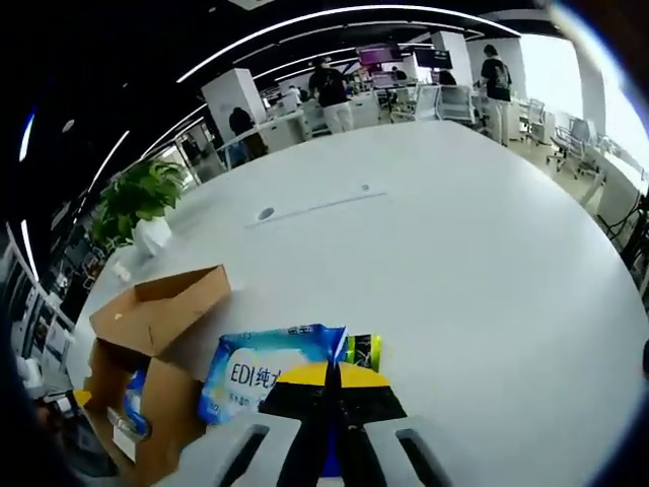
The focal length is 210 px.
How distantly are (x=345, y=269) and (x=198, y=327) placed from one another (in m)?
0.244

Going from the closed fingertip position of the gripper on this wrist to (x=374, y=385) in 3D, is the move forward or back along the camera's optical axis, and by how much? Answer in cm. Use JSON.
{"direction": "back", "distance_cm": 4.7}

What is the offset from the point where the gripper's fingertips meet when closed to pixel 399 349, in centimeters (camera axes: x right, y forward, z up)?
(5.2, 6.1, -3.0)

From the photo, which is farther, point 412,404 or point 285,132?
point 285,132

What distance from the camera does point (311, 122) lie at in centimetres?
249.8

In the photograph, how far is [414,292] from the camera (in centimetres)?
22.7

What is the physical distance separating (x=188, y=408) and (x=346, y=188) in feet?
1.491

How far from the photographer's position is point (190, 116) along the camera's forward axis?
12.767ft

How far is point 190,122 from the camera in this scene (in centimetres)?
400.5

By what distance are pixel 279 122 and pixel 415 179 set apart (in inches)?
111.80

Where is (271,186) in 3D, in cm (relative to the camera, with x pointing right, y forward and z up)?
(-17.7, 57.3, 21.7)

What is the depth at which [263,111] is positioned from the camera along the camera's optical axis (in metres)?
4.364

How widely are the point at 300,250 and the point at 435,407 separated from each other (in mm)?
278

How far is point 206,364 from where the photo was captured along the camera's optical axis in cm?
22.6

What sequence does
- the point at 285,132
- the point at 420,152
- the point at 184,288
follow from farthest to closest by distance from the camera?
the point at 285,132 > the point at 420,152 > the point at 184,288

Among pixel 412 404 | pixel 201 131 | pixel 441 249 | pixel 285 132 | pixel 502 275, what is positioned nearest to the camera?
pixel 412 404

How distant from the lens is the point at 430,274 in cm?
23.6

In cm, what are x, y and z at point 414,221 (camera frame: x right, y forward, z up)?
(12.4, 30.7, 6.1)

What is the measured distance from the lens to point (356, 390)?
78 mm

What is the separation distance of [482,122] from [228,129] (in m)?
5.370

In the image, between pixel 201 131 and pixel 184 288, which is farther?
pixel 201 131

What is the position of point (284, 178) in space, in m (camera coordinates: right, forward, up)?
(-0.143, 0.587, 0.247)

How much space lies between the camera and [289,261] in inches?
12.63

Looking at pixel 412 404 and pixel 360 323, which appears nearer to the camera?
pixel 412 404

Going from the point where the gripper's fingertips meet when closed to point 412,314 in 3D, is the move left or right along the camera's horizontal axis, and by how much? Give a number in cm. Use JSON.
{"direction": "right", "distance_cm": 7.2}

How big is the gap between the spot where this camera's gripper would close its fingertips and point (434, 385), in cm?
10.0

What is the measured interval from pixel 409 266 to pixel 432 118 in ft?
8.473
